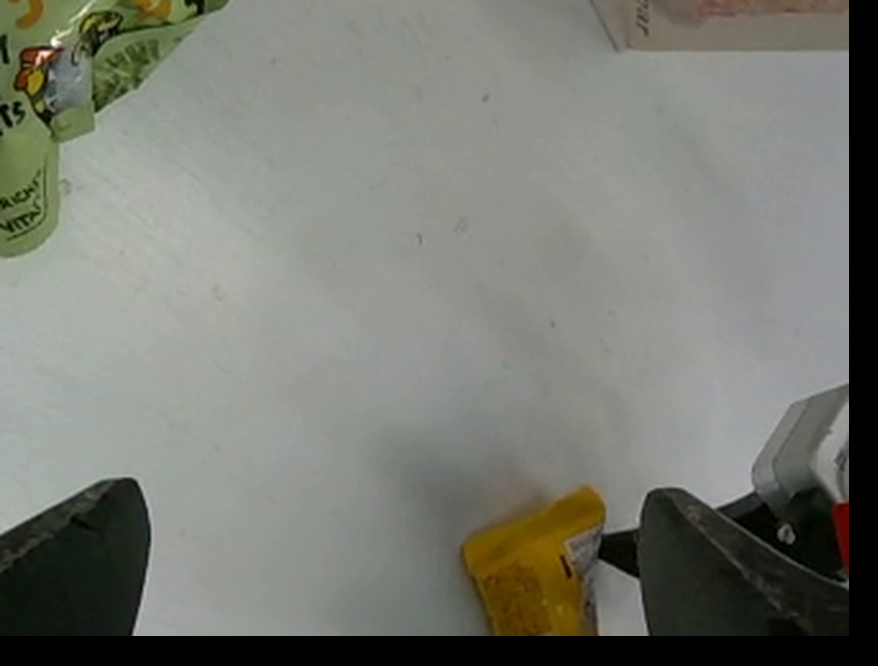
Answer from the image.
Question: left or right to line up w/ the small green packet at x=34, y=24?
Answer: Left

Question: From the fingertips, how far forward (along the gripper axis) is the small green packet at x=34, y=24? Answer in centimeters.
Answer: ~11.1 centimeters

